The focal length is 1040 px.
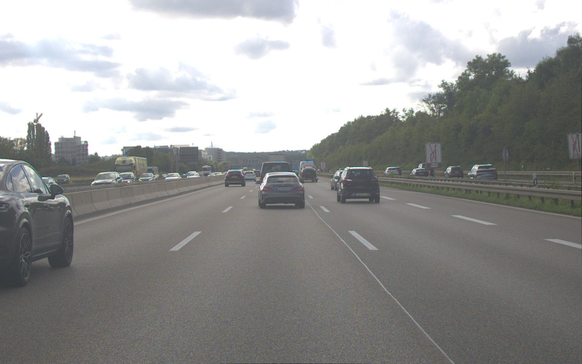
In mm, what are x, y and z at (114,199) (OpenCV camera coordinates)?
(-6663, 816, 39661)

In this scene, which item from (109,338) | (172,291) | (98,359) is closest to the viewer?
(98,359)

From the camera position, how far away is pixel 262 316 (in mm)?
10441

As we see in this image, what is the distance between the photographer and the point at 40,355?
8.34 metres

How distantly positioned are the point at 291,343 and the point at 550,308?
11.5ft

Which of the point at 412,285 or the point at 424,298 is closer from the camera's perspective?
the point at 424,298

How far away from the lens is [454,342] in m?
8.87

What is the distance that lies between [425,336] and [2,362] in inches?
141

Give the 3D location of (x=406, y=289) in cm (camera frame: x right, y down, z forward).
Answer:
(143, 134, 1258)

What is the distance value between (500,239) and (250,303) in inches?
404

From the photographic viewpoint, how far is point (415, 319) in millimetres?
10135

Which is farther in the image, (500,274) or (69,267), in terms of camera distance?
(69,267)

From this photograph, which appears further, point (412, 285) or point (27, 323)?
point (412, 285)

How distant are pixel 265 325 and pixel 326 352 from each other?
165 centimetres

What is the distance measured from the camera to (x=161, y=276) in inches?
567

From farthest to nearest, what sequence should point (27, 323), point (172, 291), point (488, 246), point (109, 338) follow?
1. point (488, 246)
2. point (172, 291)
3. point (27, 323)
4. point (109, 338)

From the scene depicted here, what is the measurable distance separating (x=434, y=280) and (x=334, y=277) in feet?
4.47

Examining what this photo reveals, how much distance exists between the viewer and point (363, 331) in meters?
9.58

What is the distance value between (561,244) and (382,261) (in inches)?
187

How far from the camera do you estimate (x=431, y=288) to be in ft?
41.4

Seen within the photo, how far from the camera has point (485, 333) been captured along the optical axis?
9.35m

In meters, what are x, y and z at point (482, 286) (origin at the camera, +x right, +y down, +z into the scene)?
(2.39, 1.33, 12.86)

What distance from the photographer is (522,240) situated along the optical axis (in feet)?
67.4
